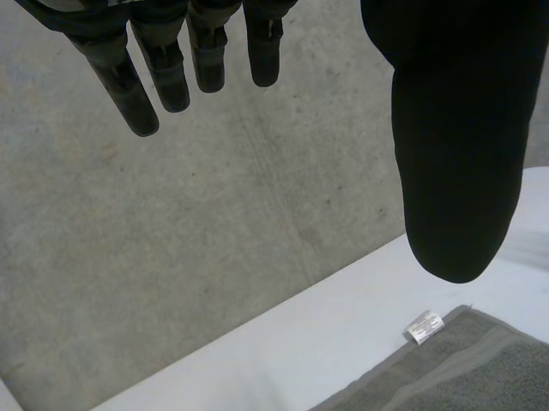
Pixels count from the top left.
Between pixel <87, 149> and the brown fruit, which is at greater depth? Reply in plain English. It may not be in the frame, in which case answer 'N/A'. N/A
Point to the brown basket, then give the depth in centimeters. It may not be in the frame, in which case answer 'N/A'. N/A
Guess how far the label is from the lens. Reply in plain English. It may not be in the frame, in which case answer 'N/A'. The label sits 45.4 cm from the camera.
